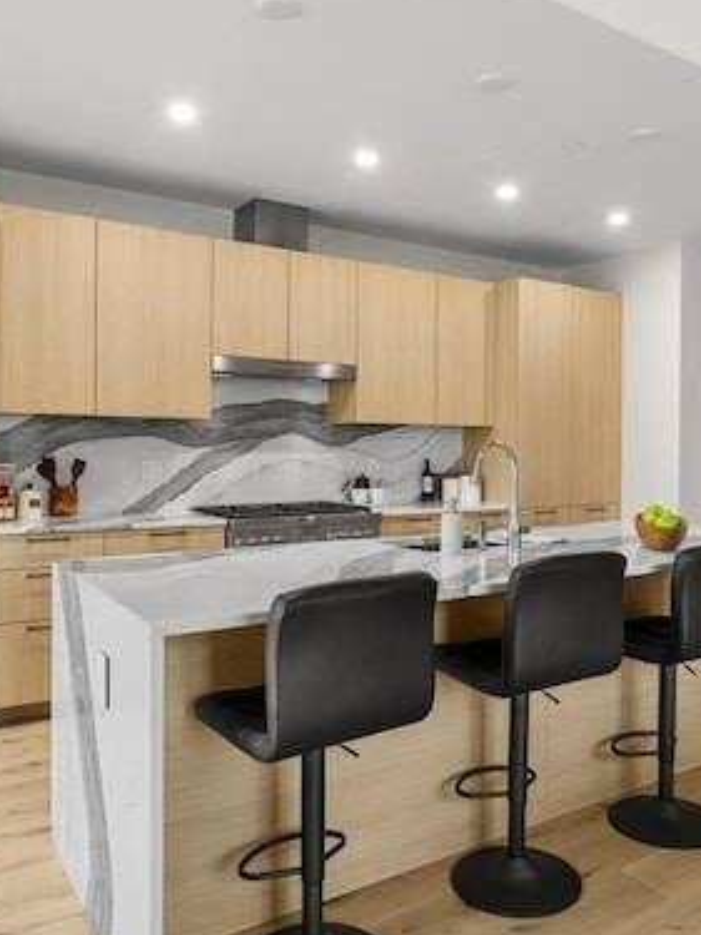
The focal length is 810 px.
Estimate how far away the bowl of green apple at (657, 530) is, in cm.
299.2
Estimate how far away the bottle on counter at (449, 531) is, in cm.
278.9
